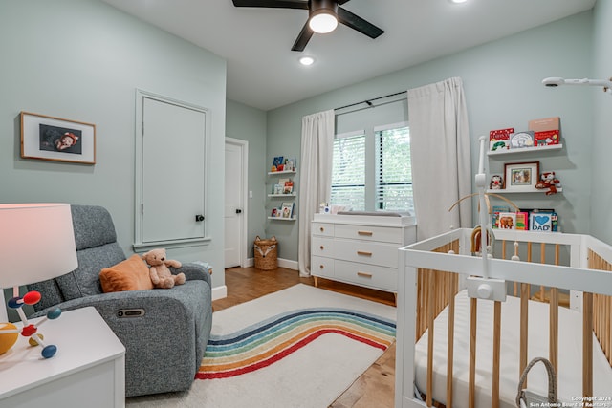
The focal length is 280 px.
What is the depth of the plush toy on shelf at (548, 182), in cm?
231.1
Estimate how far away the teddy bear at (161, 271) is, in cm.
186.4
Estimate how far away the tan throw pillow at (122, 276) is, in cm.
157.3
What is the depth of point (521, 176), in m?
2.441
